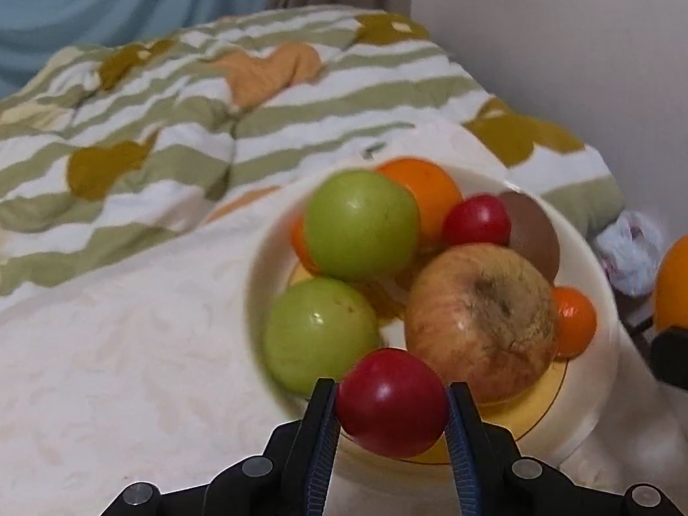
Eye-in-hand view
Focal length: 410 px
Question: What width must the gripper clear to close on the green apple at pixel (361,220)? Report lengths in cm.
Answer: 5.1

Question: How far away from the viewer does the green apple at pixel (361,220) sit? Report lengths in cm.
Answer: 16.6

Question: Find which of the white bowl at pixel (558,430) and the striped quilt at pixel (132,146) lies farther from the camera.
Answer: striped quilt

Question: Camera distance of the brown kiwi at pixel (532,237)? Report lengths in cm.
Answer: 21.1

